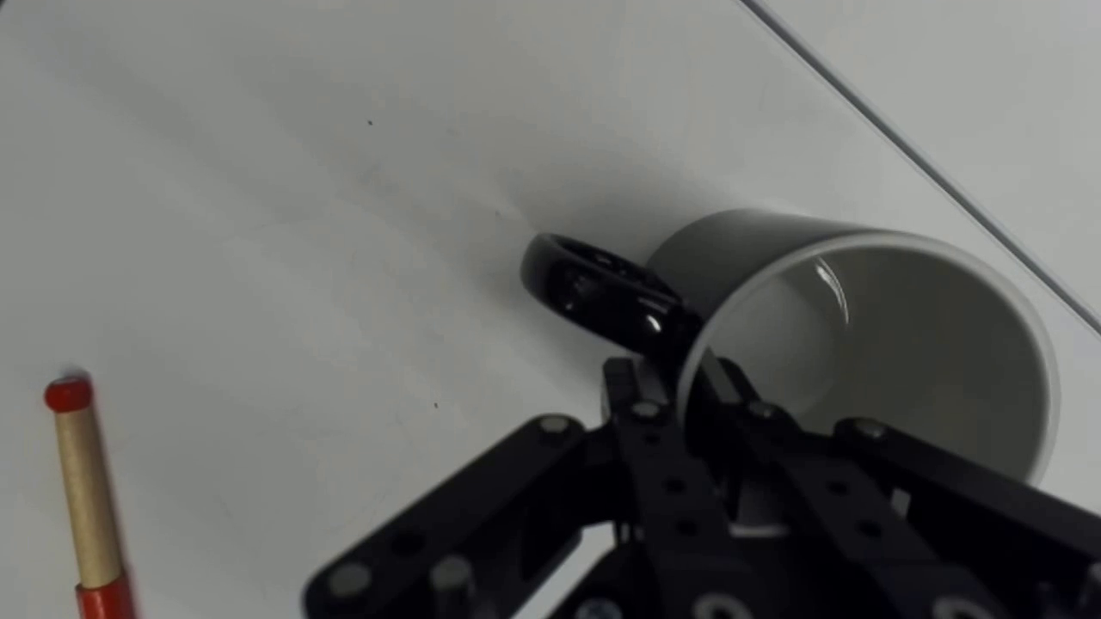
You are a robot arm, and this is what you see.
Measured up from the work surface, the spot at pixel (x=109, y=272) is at 0.0 inches.
